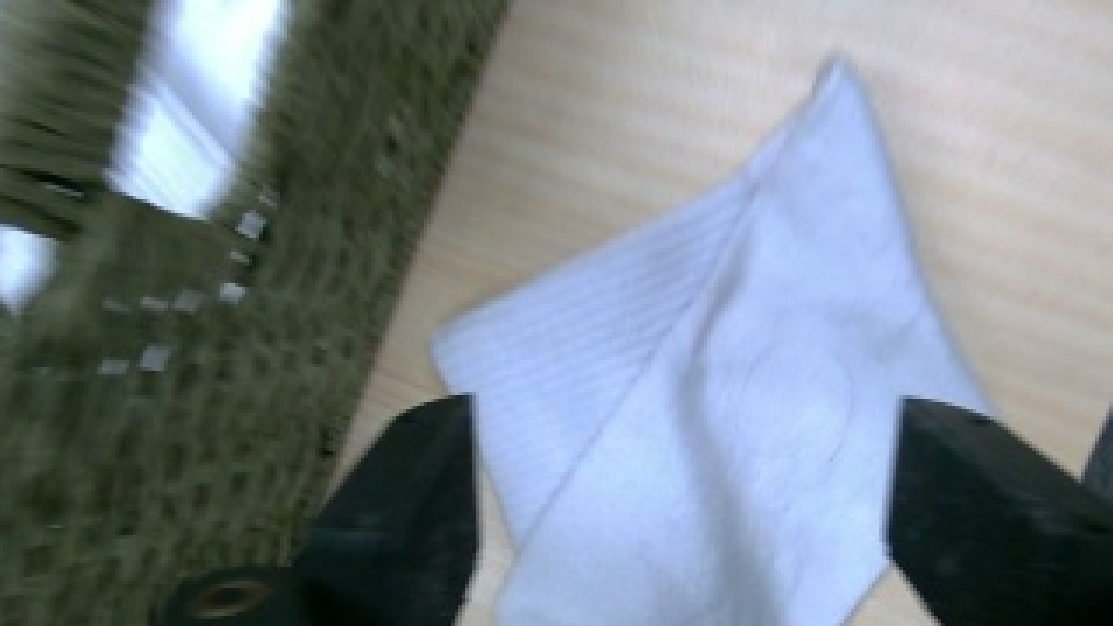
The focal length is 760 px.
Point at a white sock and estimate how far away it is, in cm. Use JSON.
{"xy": [687, 375], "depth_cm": 19.1}
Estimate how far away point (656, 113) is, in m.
0.188
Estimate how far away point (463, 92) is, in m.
0.187
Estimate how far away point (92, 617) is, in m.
0.133
